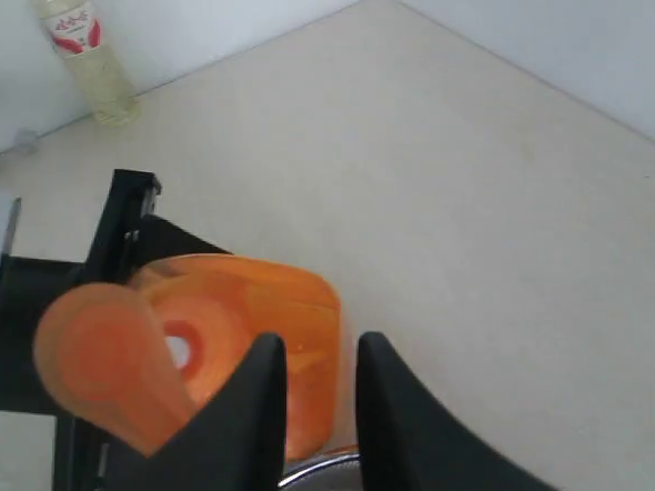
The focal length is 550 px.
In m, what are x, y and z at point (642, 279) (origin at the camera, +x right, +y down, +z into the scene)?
(0.236, 0.025, 0.419)

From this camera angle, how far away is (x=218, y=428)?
8.0 centimetres

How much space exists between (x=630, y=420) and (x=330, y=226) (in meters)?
0.277

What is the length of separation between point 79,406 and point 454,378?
31.1 cm

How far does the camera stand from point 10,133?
68.2 centimetres

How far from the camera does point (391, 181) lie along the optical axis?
0.538 meters

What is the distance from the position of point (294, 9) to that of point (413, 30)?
167mm

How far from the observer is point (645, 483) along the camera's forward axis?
13.00 inches

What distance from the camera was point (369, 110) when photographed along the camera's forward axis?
0.626m

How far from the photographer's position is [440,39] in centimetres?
70.3

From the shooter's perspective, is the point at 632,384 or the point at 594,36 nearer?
the point at 632,384

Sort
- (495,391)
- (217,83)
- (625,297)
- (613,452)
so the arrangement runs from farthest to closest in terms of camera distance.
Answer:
(217,83) → (625,297) → (495,391) → (613,452)

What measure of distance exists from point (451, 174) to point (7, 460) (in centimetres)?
44.1

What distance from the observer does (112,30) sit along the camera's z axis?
65.6cm

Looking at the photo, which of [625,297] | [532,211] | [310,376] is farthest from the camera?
[532,211]

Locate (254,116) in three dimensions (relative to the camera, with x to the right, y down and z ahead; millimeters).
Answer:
(-88, -157, 657)

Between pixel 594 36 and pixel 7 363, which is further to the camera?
pixel 594 36

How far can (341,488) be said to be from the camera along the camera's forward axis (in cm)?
28.8

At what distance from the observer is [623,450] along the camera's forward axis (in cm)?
34.4

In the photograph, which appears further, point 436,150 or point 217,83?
point 217,83

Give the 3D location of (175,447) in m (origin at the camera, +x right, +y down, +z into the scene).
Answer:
(-0.020, 0.027, 0.075)

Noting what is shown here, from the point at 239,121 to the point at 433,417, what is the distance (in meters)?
0.610

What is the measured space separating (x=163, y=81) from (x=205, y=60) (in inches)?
2.50
